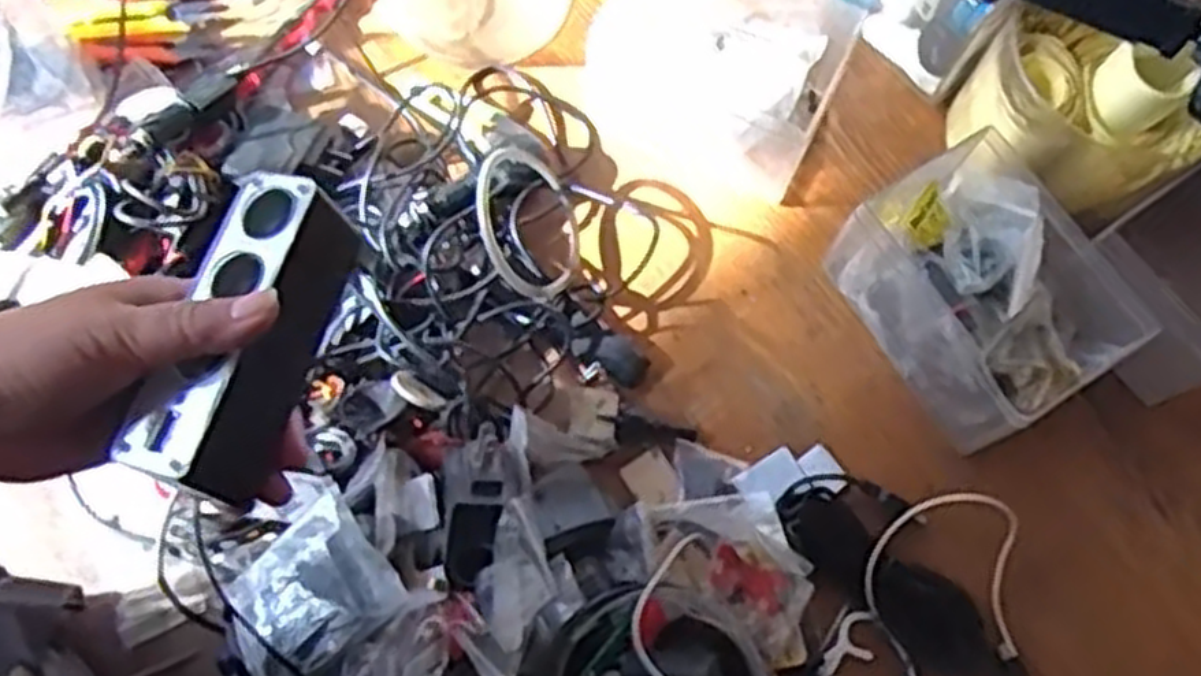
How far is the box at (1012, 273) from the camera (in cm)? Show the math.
Endpoints: (901, 179), (1064, 403)
Real size ≈ 15.1 cm
Apparent size = √((1064 - 901)² + (403 - 179)²) = 277 px
Focal length ≈ 1040 px
Depth = focal length · real size / apparent size = 1040 · 15.1 / 277 = 56.7 cm
